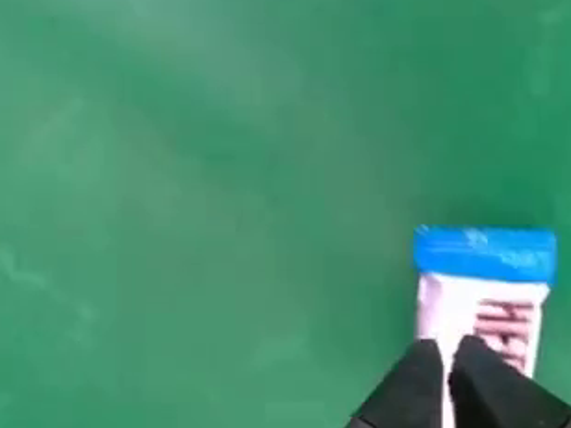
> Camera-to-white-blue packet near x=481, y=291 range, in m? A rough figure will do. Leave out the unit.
0.14
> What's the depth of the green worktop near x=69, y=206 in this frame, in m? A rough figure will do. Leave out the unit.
0.18
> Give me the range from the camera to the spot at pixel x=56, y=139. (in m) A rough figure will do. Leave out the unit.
0.18
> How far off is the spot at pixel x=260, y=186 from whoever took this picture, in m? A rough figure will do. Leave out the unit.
0.16
